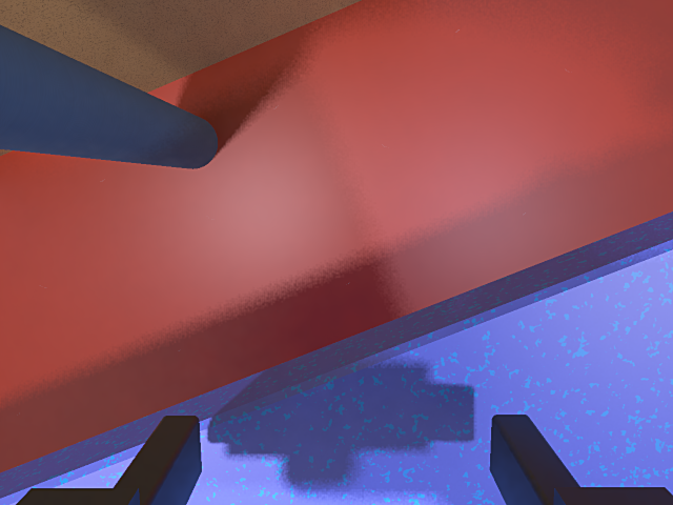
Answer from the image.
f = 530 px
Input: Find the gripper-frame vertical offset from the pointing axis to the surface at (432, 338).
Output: Up by 0.022 m.
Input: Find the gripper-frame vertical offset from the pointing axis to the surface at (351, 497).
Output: Down by 0.024 m.
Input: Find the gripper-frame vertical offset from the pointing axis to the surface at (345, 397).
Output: Up by 0.005 m.
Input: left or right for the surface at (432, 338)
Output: Right.
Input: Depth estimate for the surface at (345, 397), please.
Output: 0.147 m.
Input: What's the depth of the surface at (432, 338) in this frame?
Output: 0.145 m.
